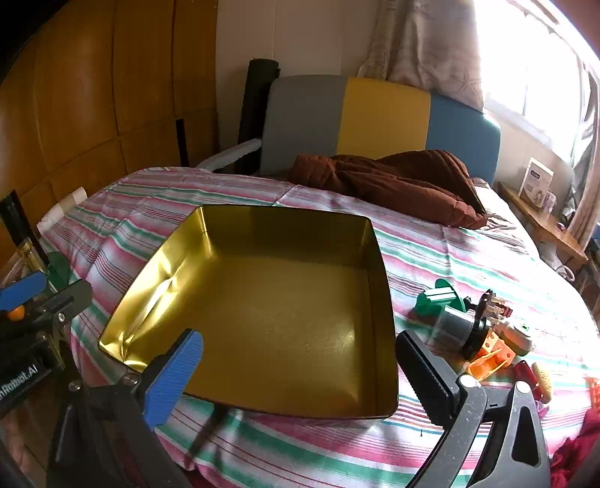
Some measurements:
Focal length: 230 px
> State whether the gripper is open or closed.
The gripper is open.
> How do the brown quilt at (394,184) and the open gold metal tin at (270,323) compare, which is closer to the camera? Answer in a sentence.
Weighing the brown quilt at (394,184) against the open gold metal tin at (270,323) for camera distance, the nearer is the open gold metal tin.
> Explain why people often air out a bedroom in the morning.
Opening the windows lets stale, humid air out and brings fresh air in.
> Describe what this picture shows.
A robot gripper reaches toward a bed with a striped cover, on which sit a shiny gold tray, a crumpled brown blanket and a pile of small colourful items, with a bright window behind.
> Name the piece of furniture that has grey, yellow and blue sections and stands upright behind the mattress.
It is the headboard of the bed.
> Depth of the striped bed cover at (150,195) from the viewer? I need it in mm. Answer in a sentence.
The striped bed cover at (150,195) appears at a camera distance of 521 mm.
